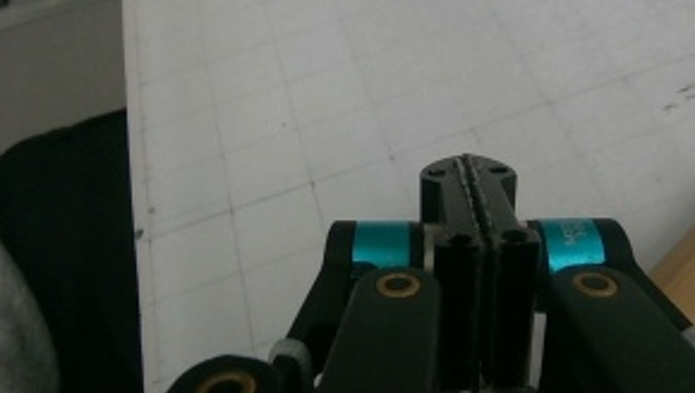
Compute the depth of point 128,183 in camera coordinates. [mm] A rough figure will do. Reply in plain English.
Point 128,183 appears at a camera distance of 254 mm.

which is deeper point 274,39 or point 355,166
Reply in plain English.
Between point 274,39 and point 355,166, the object deeper in the scene is point 274,39.

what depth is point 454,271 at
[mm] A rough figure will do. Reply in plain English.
Along the camera's viewing axis, point 454,271 is 73 mm out.

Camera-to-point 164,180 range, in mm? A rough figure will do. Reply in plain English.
From the look of it, point 164,180 is 161 mm from the camera.

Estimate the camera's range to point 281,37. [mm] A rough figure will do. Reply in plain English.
From the viewpoint of this photo, point 281,37 is 180 mm away.

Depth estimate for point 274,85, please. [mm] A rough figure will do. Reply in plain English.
The camera is separated from point 274,85 by 170 mm.

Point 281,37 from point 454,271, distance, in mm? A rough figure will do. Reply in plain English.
The real-world distance between point 281,37 and point 454,271 is approximately 130 mm.

